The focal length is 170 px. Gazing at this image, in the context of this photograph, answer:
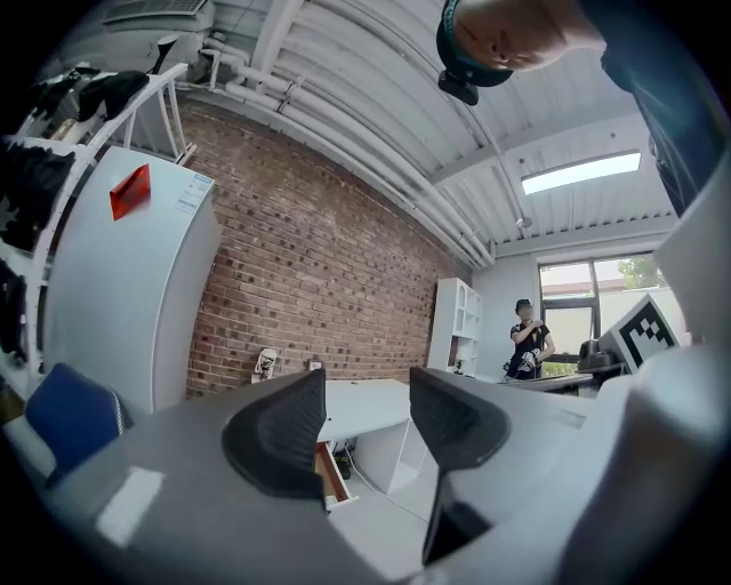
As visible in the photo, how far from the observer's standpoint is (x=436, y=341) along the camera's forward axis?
1.81 metres

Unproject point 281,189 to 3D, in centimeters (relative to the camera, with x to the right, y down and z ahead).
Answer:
(-61.1, -71.1, 103.2)

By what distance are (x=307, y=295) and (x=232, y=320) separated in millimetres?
498

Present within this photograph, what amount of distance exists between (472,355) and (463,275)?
125.1 cm

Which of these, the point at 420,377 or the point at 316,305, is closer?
the point at 420,377

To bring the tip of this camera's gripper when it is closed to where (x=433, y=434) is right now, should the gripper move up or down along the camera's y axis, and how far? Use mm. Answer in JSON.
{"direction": "down", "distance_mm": 19}

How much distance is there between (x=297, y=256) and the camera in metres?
1.10

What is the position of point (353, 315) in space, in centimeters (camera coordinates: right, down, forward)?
(-12.2, 20.0, 134.5)

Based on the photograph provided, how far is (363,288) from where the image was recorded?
55.66 inches

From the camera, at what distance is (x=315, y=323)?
116.1 centimetres

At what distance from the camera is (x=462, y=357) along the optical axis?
2.04 m

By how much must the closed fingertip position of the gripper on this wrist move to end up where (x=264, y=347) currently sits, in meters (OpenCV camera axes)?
(-0.656, 0.303, 0.838)

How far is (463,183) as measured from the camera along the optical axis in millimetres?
1579

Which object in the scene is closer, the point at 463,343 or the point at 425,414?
the point at 425,414

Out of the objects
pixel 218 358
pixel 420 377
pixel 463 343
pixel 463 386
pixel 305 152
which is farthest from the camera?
pixel 463 343

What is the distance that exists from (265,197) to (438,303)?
193.5 centimetres

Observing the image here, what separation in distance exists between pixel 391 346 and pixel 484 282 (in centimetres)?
210.7

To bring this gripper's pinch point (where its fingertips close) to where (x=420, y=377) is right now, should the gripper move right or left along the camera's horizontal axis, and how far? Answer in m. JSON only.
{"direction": "right", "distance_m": 0.020}

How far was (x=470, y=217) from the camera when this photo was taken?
206.7 cm

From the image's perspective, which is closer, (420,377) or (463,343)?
(420,377)

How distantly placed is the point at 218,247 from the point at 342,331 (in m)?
1.00

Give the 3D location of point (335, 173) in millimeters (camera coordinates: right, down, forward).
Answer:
(-287, -1000, 1289)

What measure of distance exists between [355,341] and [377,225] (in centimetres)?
103.8

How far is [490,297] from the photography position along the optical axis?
2454mm

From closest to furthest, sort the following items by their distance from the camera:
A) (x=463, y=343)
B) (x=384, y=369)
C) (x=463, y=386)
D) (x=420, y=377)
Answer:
1. (x=463, y=386)
2. (x=420, y=377)
3. (x=384, y=369)
4. (x=463, y=343)

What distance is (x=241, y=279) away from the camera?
2.921ft

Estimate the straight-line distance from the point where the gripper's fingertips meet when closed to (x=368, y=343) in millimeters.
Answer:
1369
